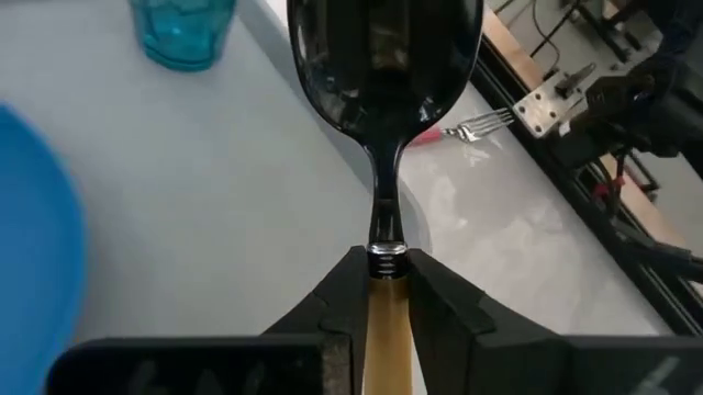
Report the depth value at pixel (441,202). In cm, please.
The camera sees pixel (441,202) at a depth of 34.5 cm.

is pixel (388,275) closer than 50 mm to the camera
No.

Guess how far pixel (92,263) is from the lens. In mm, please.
Relative to the camera, pixel (92,263) sits at a depth of 188 mm.

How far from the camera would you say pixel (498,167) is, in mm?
The range from the camera to pixel (498,167) is 406 mm.

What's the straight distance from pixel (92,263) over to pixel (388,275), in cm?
The straight-line distance between pixel (92,263) and pixel (388,275) is 17.5 cm.

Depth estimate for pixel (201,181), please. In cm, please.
Along the camera's viewing axis, pixel (201,181) is 22.8 cm out.

